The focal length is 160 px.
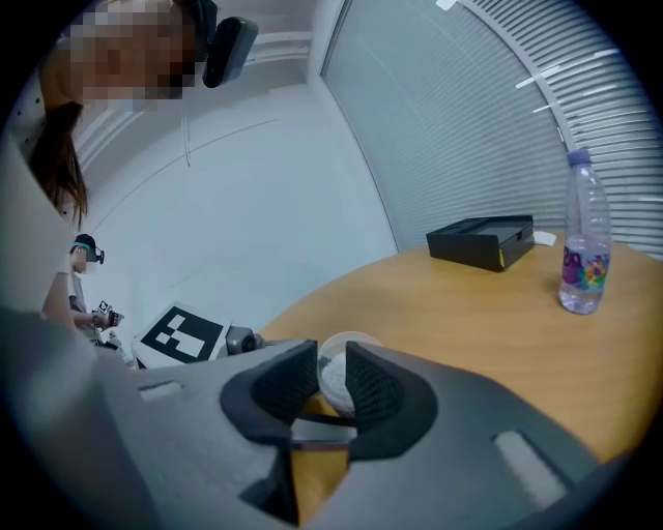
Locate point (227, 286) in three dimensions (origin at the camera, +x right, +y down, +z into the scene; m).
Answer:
(-0.844, 0.181, 1.106)

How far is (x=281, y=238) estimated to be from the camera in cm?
116.7

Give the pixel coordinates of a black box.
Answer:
(482, 240)

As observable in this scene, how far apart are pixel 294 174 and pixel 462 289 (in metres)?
1.320

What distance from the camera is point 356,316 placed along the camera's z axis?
0.329 m

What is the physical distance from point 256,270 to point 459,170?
139.6 cm

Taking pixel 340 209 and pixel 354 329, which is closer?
pixel 354 329

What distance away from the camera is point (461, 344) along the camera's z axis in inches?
6.04

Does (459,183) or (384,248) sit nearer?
(459,183)

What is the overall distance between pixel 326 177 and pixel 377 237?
0.664 m

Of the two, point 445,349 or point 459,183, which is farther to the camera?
point 459,183

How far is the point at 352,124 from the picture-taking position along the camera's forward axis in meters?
0.973

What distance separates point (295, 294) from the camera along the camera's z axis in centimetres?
121.7

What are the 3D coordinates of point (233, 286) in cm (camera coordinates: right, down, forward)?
(-79.1, 18.1, 111.6)

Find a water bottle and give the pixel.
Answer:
(580, 248)

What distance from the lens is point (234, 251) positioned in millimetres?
1103

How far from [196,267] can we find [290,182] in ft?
3.435

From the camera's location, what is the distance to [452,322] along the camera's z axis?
0.195 m

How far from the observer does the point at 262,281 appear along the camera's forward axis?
3.810 ft
